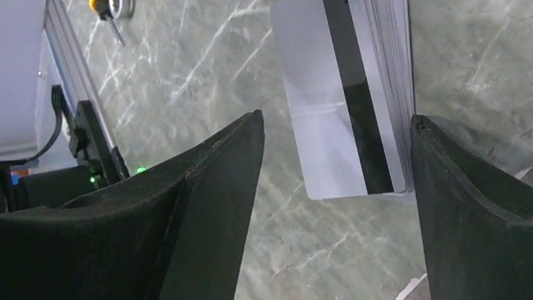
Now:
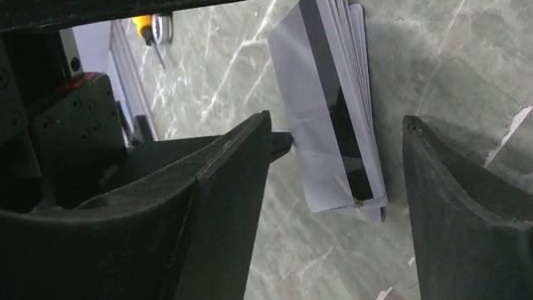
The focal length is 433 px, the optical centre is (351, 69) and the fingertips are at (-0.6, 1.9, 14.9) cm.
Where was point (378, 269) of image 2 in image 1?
[410, 255]
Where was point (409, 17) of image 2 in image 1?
out of view
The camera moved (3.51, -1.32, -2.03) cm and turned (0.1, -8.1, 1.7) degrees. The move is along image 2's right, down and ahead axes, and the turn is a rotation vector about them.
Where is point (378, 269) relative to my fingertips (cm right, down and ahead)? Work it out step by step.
In image 1: (410, 255)
Lens distortion: small
Corrected for the turn = (410, 255) rotated by (-0.1, 8.1, -1.7) degrees = (480, 259)
Parallax in x = 480 - 378 = 102 px
Pixels from centre = 480 - 351 = 129 px
Depth = (focal length × move right - pixels from centre × move ahead) / parallax = (433 × 3.51 - 129 × (-2.03)) / 102 = (1519.83 - (-261.87)) / 102 = 1781.7 / 102 = 17.5 cm
Right of the camera = (x - centre x) × depth / focal length = (378 - 351) × 17.5 / 433 = 1.1 cm
Down from the camera = (y - centre y) × depth / focal length = (269 - 69) × 17.5 / 433 = 8.1 cm
From the fingertips = (right, down, depth) - fingertips = (1.1, 8.1, 17.5) - (-0.6, 1.9, 14.9) = (1.7, 6.2, 2.6) cm
Would the fingertips close on that exact spot? no
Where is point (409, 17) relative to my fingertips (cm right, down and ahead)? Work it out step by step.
In image 1: out of view, so can't triangulate
Depth by eye ≈ 15.2 cm
Right of the camera = (x - centre x) × depth / focal length = (409 - 351) × 15.2 / 433 = 2.0 cm
Down from the camera = (y - centre y) × depth / focal length = (17 - 69) × 15.2 / 433 = -1.8 cm
From the fingertips = (right, down, depth) - fingertips = (2.0, -1.8, 15.2) - (-0.6, 1.9, 14.9) = (2.6, -3.7, 0.3) cm
Would the fingertips close on that exact spot? no
